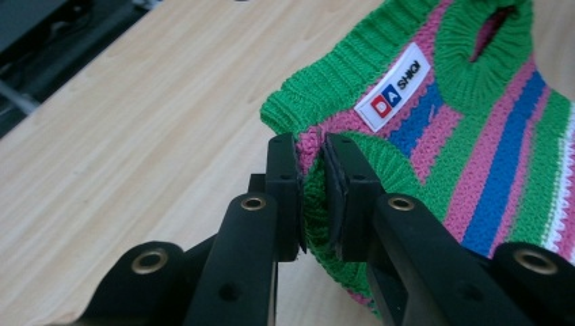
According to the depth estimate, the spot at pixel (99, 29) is one hundred forty-three centimetres from the camera.
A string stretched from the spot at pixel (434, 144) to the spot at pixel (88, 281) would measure twenty-one centimetres.
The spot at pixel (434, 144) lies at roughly thirteen centimetres from the camera.
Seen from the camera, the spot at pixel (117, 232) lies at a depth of nineteen centimetres.
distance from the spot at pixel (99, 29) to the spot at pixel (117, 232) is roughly one hundred sixty-four centimetres
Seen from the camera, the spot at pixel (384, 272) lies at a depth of seven centimetres.
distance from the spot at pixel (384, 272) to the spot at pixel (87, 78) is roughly thirty-two centimetres
